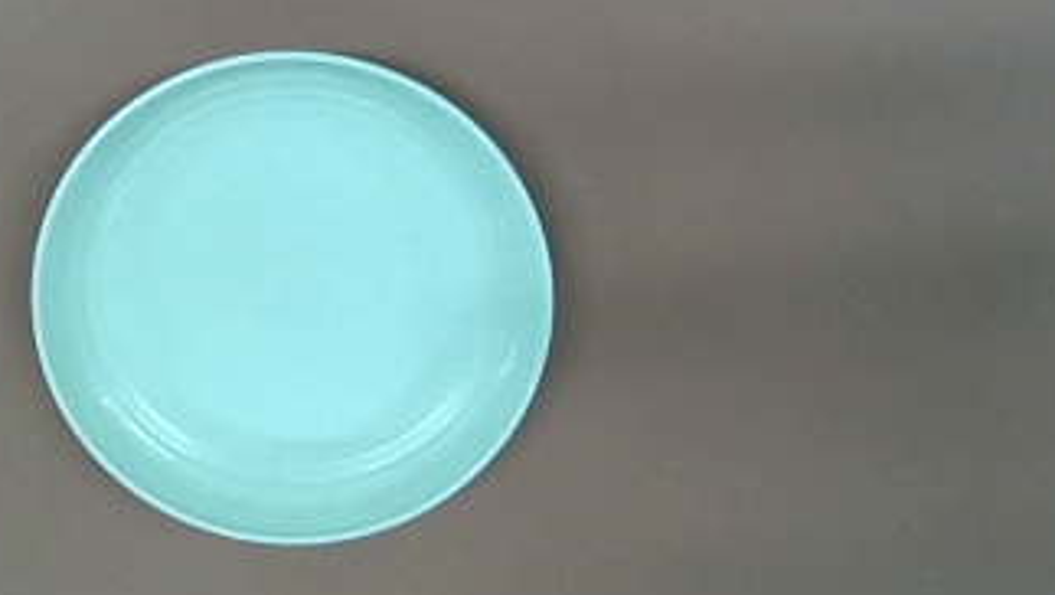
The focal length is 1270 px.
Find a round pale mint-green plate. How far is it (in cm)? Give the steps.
Pixel: (292, 263)
Opposite edges: (34, 297), (550, 297)
Apparent size = 550 - 34 = 516 px
Real size ≈ 19.7 cm
Distance = focal length × real size / apparent size = 1270 × 19.7 / 516 = 48.5 cm
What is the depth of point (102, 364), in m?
0.503
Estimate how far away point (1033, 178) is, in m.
0.494
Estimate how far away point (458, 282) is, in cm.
49.7
